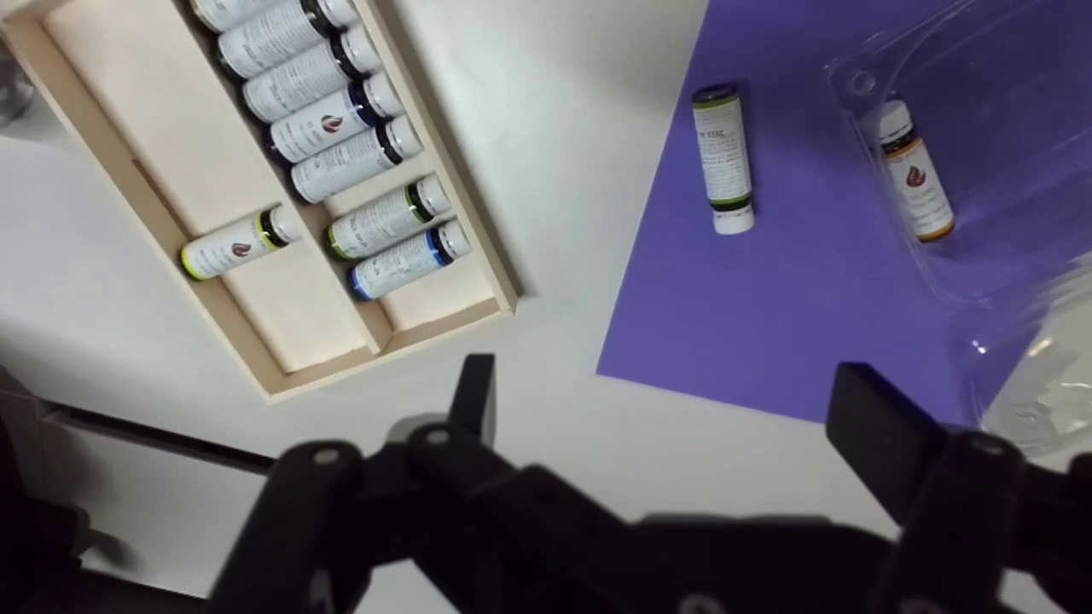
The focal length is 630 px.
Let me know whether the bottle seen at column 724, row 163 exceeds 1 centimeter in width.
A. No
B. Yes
B
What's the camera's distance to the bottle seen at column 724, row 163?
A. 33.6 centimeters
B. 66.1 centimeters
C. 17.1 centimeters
A
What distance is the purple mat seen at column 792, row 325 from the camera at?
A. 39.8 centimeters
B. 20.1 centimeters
A
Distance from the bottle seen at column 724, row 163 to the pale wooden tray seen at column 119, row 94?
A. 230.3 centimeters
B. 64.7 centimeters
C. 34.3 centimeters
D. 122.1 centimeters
C
